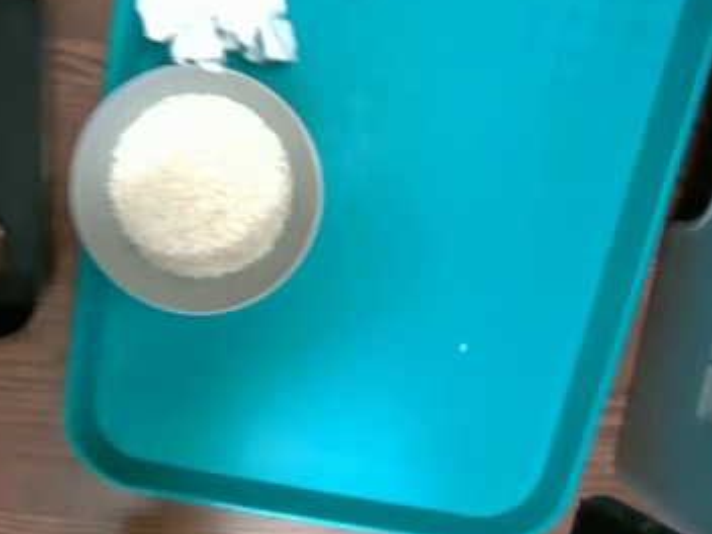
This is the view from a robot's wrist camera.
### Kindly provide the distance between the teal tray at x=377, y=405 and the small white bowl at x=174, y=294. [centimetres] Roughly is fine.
14 cm

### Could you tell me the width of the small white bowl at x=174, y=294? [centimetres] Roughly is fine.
12 cm

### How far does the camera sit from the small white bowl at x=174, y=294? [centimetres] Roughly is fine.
34 cm

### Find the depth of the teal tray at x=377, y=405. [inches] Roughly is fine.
15 in

